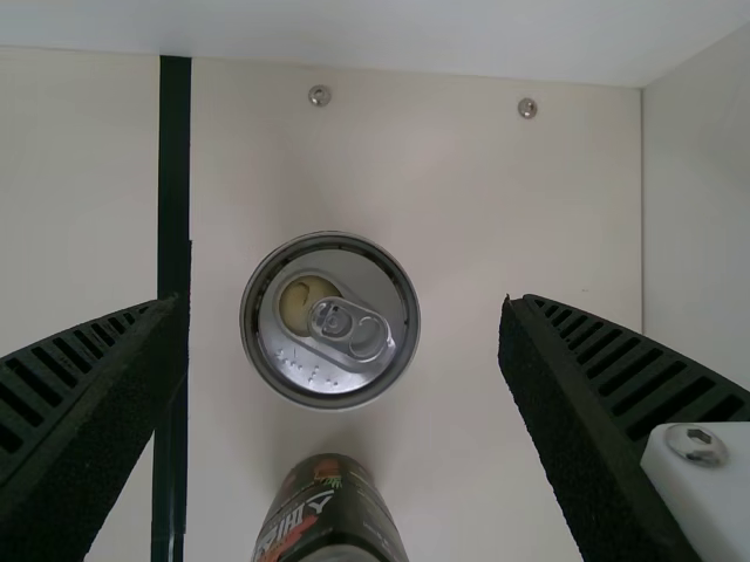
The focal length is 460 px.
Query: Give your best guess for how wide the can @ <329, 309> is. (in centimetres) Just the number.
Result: 5.5
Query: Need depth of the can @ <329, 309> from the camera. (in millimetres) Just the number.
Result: 140
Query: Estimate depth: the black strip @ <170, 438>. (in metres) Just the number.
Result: 0.277
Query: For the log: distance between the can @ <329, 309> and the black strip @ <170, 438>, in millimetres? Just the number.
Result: 196
